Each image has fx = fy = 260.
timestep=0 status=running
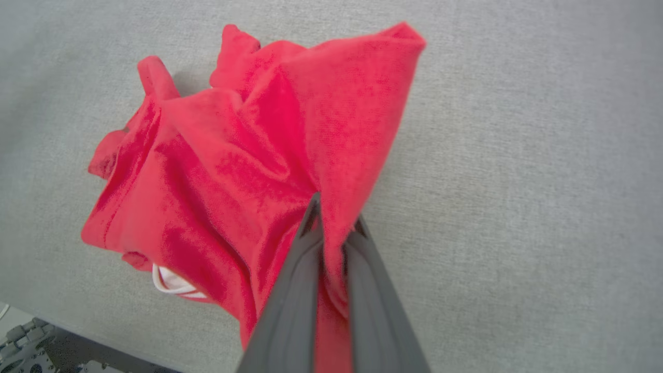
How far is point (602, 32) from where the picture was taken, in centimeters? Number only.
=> 20.9
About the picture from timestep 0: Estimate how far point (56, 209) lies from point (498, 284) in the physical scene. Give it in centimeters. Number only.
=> 35.5
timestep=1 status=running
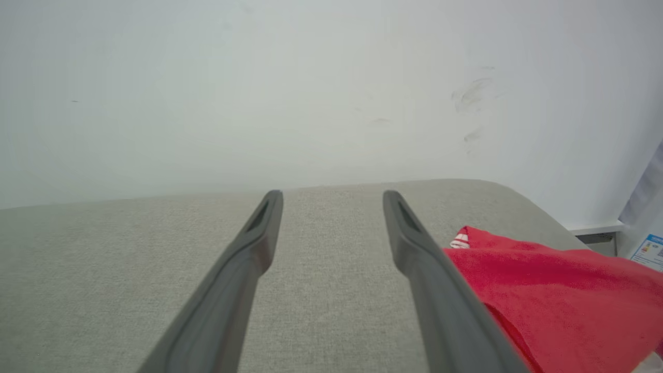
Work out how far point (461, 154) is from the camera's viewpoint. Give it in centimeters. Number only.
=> 57.4
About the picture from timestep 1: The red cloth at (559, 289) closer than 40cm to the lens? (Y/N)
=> Y
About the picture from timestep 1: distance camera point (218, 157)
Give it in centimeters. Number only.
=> 56.8
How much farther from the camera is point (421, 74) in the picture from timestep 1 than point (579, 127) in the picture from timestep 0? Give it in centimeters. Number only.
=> 31.1
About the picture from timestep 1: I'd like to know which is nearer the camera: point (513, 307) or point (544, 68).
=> point (513, 307)
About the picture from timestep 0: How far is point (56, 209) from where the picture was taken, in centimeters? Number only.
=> 20.5
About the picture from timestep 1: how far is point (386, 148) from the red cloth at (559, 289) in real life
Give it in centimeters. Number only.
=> 41.2
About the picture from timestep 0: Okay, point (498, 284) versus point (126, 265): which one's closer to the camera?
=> point (498, 284)
